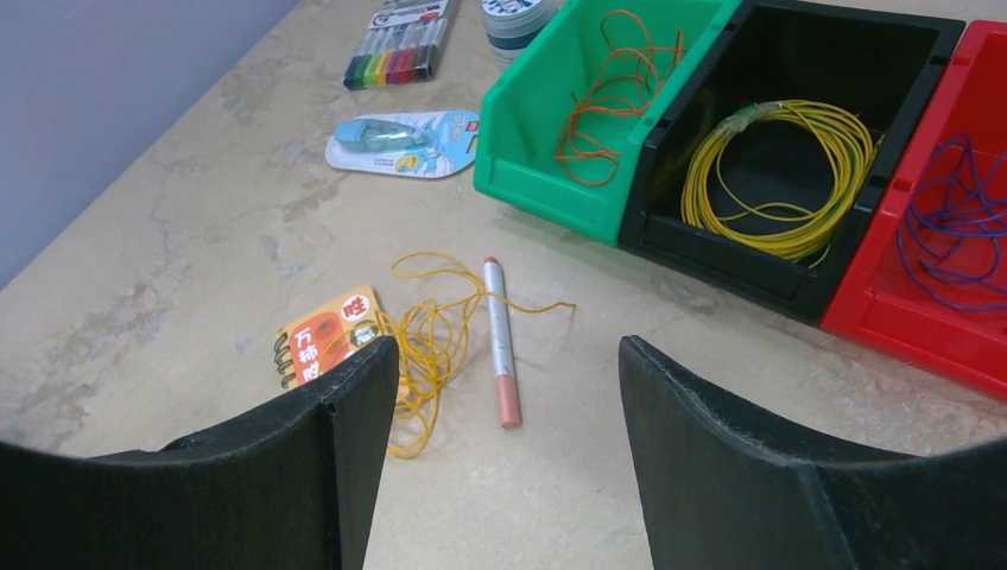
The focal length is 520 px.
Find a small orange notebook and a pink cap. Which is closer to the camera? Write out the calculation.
Small orange notebook: at (316, 343), depth ≈ 37.3 cm
Pink cap: at (508, 403), depth ≈ 31.5 cm
Compare the depths: 31.5 < 37.3
Answer: pink cap
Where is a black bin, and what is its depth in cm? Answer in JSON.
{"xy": [850, 58], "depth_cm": 31.8}
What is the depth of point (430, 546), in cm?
29.4
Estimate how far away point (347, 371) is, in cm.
11.3
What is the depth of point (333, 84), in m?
0.56
